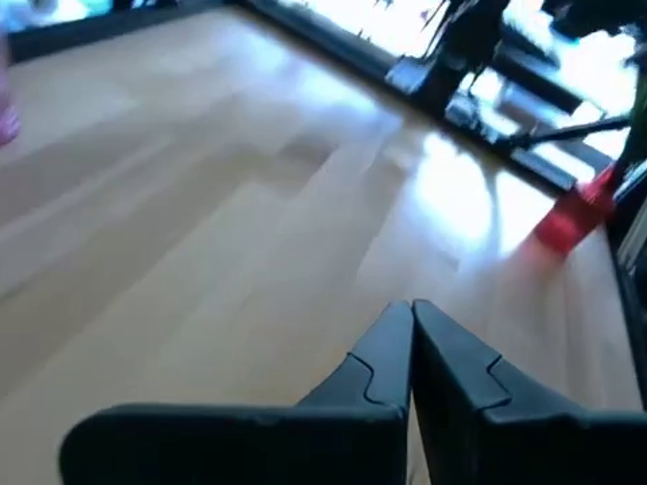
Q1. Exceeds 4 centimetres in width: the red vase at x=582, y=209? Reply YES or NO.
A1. YES.

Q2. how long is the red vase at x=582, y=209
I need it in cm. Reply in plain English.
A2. Physically, the red vase at x=582, y=209 is about 12.3 centimetres in length.

